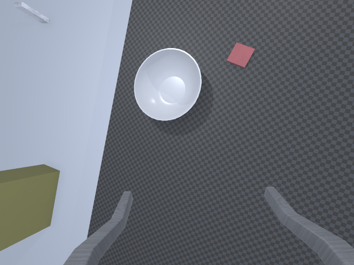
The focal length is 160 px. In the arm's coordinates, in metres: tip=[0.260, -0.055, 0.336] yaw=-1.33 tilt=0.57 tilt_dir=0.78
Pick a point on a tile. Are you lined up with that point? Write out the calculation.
Tile: pixel (240, 55)
Going straight down, the gripper lands at: (220, 152)
Offset right in the image ~ 0.056 m
Offset up in the image ~ 0.235 m
Image right, in the arm's axes = (cos(yaw), sin(yaw)) = (cos(-1.33), sin(-1.33)) = (0.238, -0.971)
Image up, in the arm's axes = (-sin(yaw), cos(yaw)) = (0.971, 0.238)
Move = offset right * image right + offset up * image up = 0.056 * (0.238, -0.971) + 0.235 * (0.971, 0.238) = (0.242, 0.002) m
Goal = tip + move = (0.260, -0.055) + (0.242, 0.002) = (0.502, -0.053) m
Length of the move = sqrt(0.242**2 + 0.002**2) = 0.242 m
Lined up (within 0.02 m)? 0.242 >= 0.02, so no
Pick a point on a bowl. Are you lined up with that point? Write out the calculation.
Bowl: pixel (168, 84)
Going straight down, the gripper lands at: (220, 152)
Offset right in the image ~ -0.135 m
Offset up in the image ~ 0.191 m
Image right, in the arm's axes = (cos(yaw), sin(yaw)) = (cos(-1.33), sin(-1.33)) = (0.238, -0.971)
Image up, in the arm's axes = (-sin(yaw), cos(yaw)) = (0.971, 0.238)
Move = offset right * image right + offset up * image up = -0.135 * (0.238, -0.971) + 0.191 * (0.971, 0.238) = (0.153, 0.177) m
Goal = tip + move = (0.260, -0.055) + (0.153, 0.177) = (0.413, 0.122) m
Length of the move = sqrt(0.153**2 + 0.177**2) = 0.234 m
Lined up (within 0.02 m)? 0.234 >= 0.02, so no
